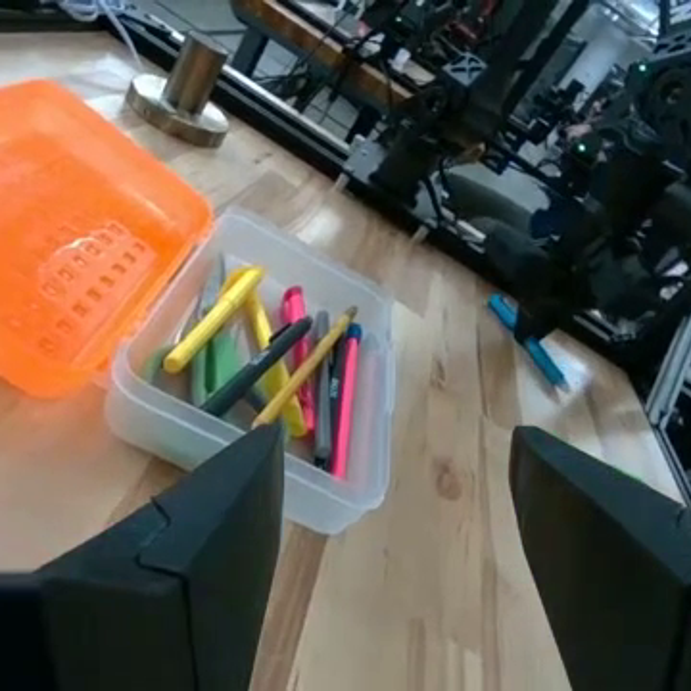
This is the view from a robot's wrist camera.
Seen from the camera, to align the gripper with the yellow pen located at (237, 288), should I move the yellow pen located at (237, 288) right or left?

right

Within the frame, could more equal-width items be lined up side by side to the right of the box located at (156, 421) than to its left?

yes

